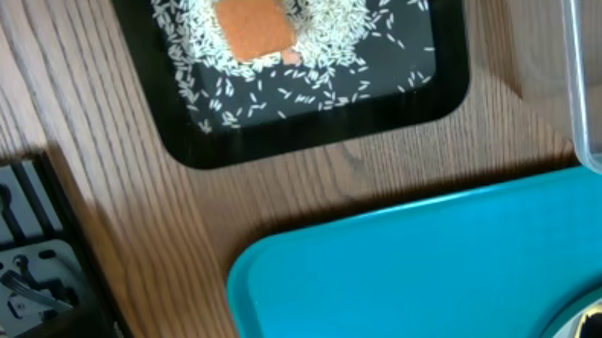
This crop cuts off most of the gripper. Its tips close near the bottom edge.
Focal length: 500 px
To line up on the orange cube, the camera view shows the gripper should go up.
Measured left/right from the fingertips, the black tray located at (223, 148) sits three inches left.
From the lens, the teal tray located at (398, 300) is about fifteen inches away.
The orange cube sits eleven inches from the camera.
The left/right gap between the gripper fingers and the orange cube measures two inches left.
Relative to the gripper, the teal tray located at (398, 300) is on the right.
